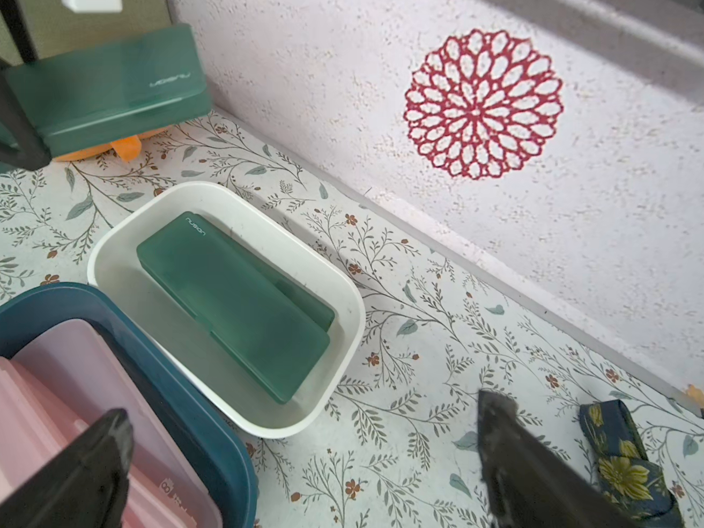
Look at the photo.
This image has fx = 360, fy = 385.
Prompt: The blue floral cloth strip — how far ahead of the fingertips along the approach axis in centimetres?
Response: 13.8 cm

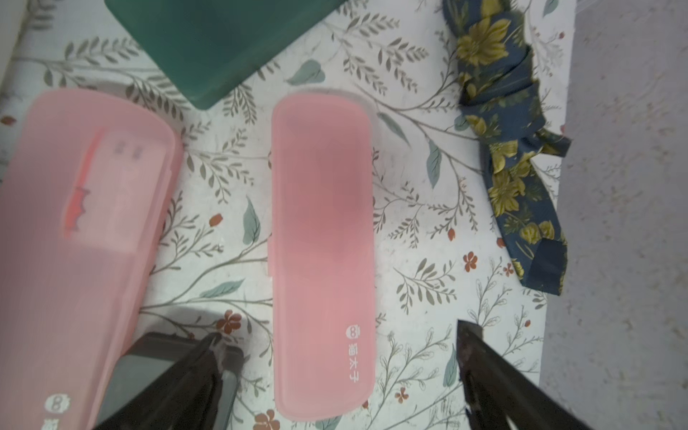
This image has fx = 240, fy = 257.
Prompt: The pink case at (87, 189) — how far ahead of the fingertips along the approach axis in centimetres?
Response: 6.9 cm

